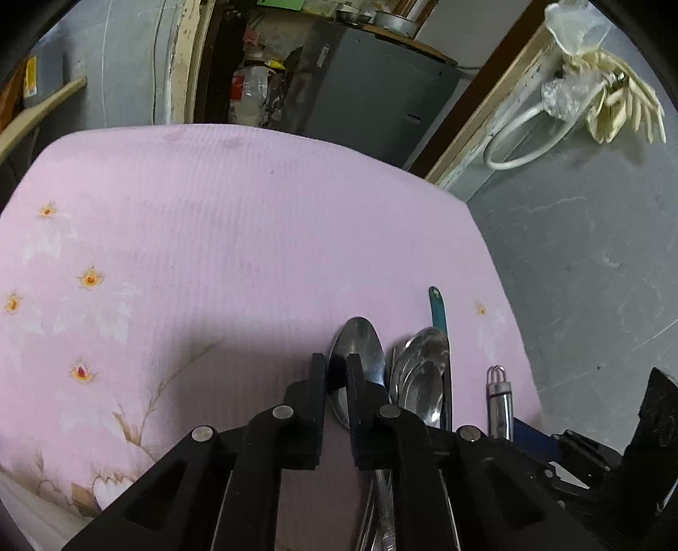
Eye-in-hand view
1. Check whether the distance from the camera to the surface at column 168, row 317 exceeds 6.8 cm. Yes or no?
yes
